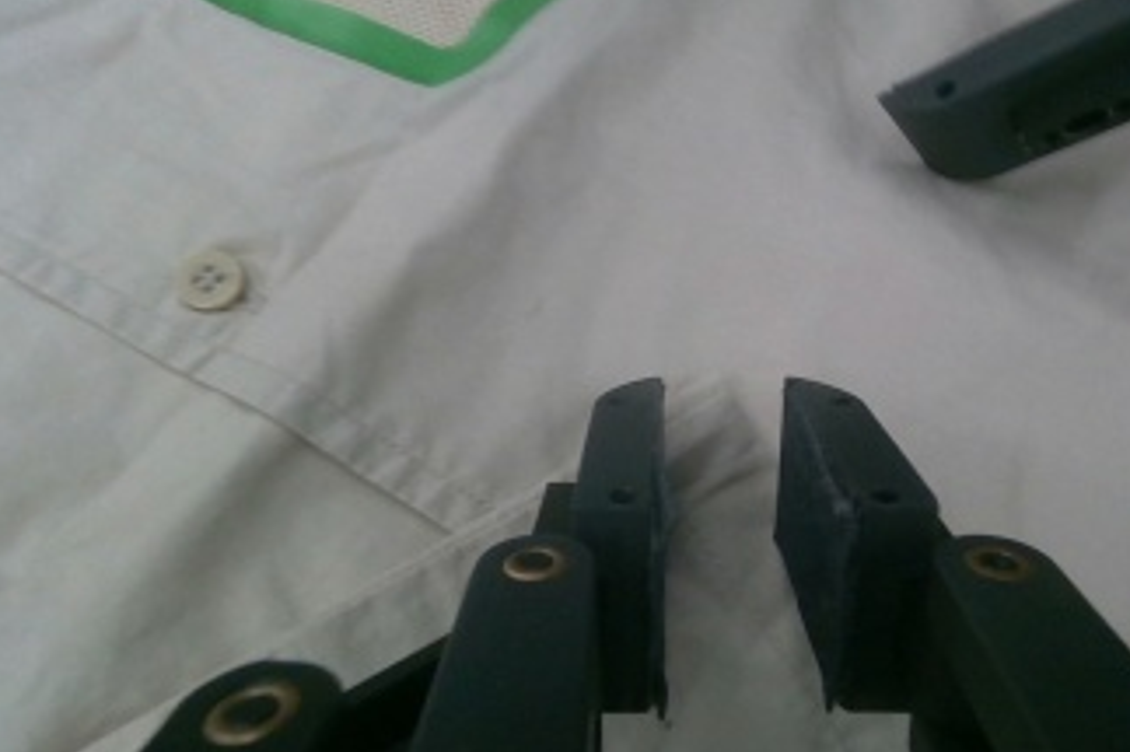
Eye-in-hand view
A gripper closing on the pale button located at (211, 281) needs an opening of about 1.1 cm.
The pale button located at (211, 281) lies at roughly 11.9 cm from the camera.
